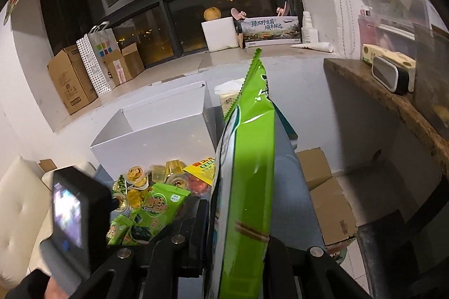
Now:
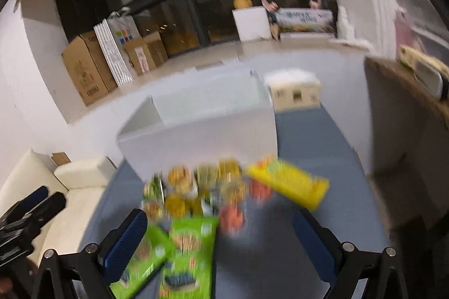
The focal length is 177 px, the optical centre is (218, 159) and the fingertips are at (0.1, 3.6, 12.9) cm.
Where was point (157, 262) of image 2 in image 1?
[121, 233]
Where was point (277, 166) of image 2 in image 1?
[210, 162]
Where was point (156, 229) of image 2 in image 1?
[120, 216]
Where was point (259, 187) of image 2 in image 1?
[195, 180]
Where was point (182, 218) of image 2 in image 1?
[138, 206]
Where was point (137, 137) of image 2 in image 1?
[106, 143]
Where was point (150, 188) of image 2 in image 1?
[117, 185]
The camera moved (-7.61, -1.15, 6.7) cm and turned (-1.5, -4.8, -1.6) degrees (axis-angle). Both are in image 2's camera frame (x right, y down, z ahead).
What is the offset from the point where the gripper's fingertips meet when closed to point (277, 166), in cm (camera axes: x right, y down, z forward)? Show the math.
Match in image 1: (210, 162)
Lens distortion: small
Without the rotation = (210, 162) rotated by (1.5, 4.8, 1.6) degrees = (225, 157)
Disparity in x = 225 − 277 = -52 px
Pixels from centre = 225 − 218 = 7 px
Depth = (focal length × move right − pixels from centre × move ahead) / disparity = (177 × (-7.61) − 7 × 6.7) / (-52) = (-1346.97 − 46.9) / (-52) = -1393.87 / (-52) = 26.8 cm
Right of the camera ≈ 9.4 cm
Down from the camera ≈ 1.1 cm
Offset = (right, down, depth) − fingertips = (9.4, 1.1, 26.8) − (0.1, 3.6, 12.9) = (9.3, -2.5, 13.9) cm
Is that point where the fingertips would close? no
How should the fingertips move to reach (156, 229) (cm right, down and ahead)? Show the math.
Match in image 1: (120, 216)
Lens distortion: too large to triangulate
Depth ≈ 25.4 cm
Right of the camera ≈ -9.9 cm
Down from the camera ≈ 11.2 cm
Offset = (right, down, depth) − fingertips = (-9.9, 11.2, 25.4) − (0.1, 3.6, 12.9) = (-10.0, 7.6, 12.5) cm
Is that point where the fingertips would close? no
